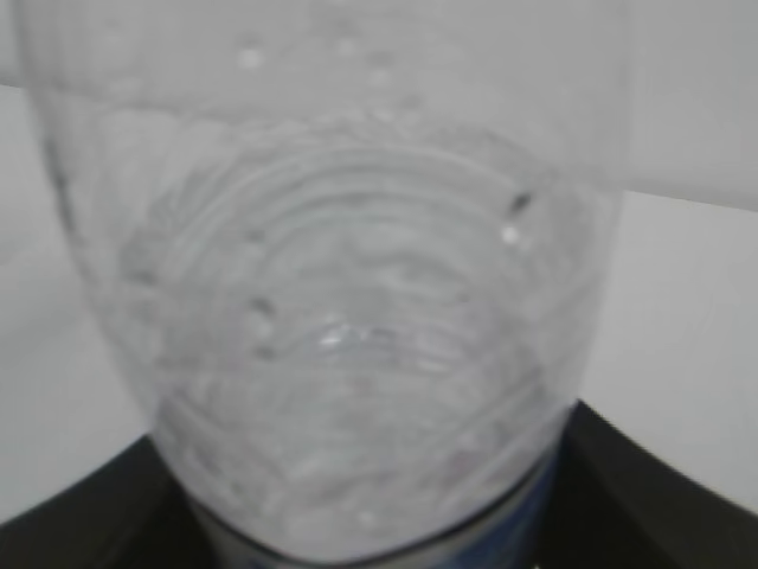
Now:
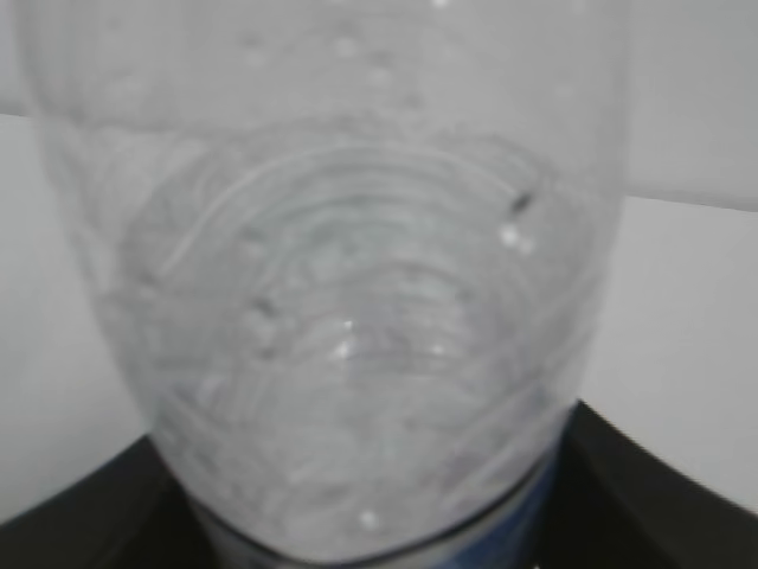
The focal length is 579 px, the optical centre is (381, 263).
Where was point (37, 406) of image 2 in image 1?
[93, 407]
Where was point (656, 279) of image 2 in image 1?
out of view
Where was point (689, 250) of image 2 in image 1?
out of view
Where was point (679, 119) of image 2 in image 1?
out of view
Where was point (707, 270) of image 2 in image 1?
out of view
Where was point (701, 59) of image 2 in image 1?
out of view
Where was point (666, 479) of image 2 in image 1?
on the gripper
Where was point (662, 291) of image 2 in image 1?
out of view
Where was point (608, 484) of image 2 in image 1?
on the gripper
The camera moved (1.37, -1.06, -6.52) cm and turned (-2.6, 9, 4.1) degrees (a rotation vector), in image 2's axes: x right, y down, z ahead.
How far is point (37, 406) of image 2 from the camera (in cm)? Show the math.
Same point in image 1: (93, 407)
Lens distortion: small
Corrected for the turn = (93, 407) rotated by (2.6, -9, -4.1) degrees = (-15, 417)
Disparity in x = -15 - 37 = -52 px
Pixels from centre = -15 - 381 = -396 px
Depth = (focal length · move right - pixels from centre · move ahead) / disparity = (579 · 1.37 - (-396) · (-6.52)) / (-52) = (793.23 - 2581.92) / (-52) = -1788.69 / (-52) = 34.4 cm
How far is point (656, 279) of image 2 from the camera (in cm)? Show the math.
Same point in image 1: out of view, so can't triangulate
Depth by eye ≈ 40.4 cm
